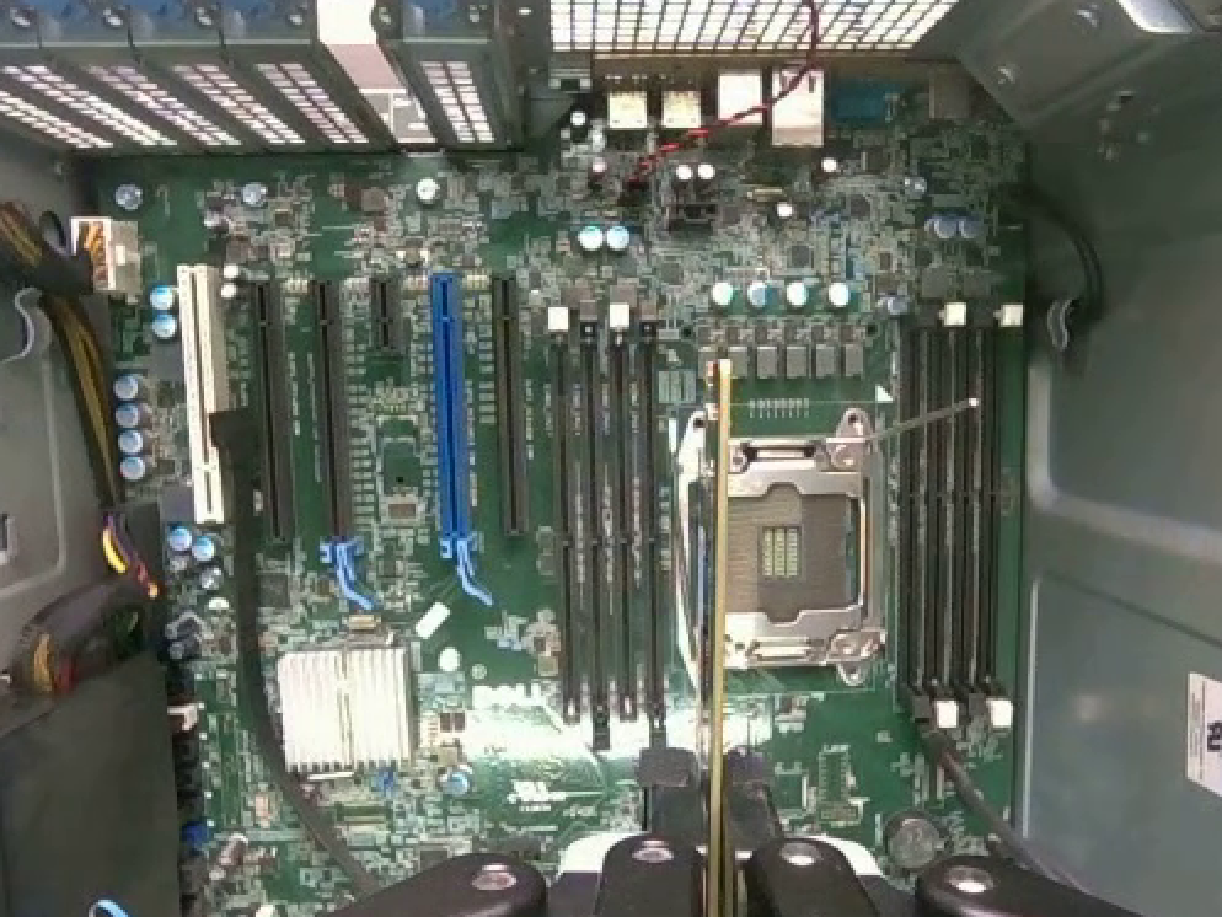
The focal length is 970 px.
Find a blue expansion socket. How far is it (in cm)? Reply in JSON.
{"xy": [456, 463], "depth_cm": 34.0}
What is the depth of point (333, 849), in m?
0.346
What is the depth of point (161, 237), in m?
0.333
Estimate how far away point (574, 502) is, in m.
0.351
